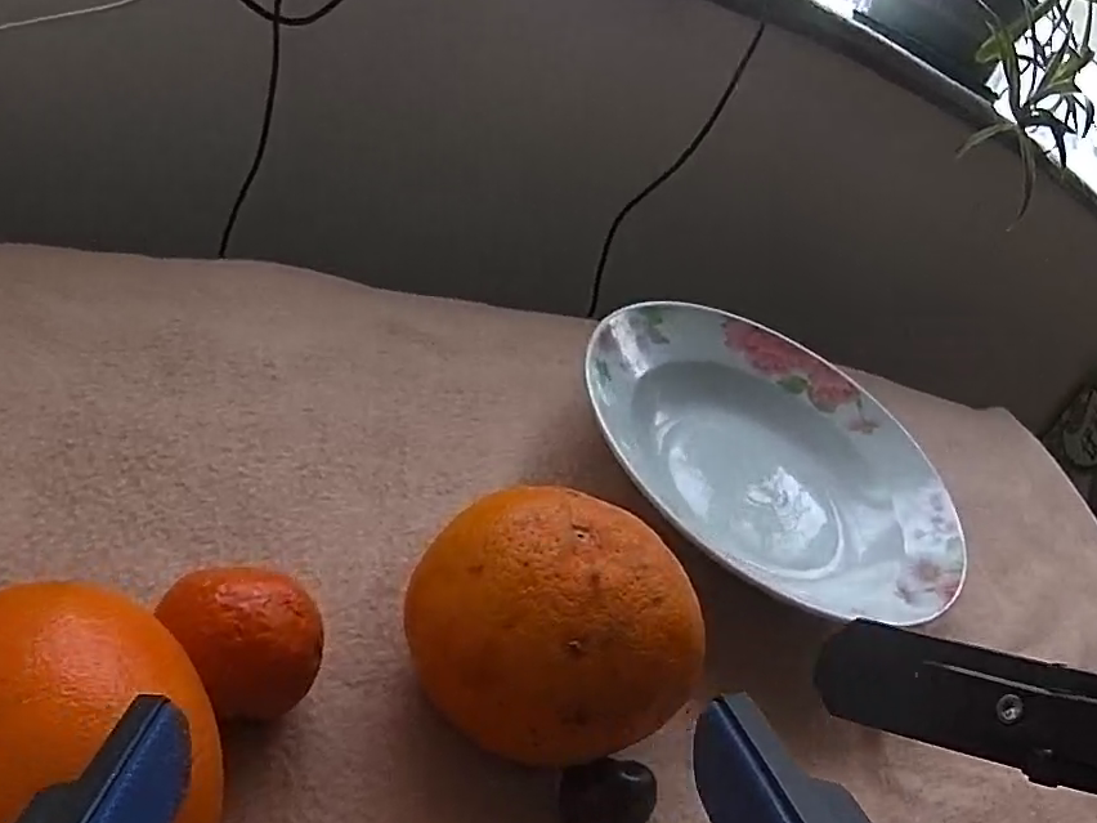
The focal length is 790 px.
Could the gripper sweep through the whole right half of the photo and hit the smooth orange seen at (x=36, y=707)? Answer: No
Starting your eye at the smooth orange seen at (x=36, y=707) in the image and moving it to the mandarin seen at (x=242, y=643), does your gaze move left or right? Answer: Right
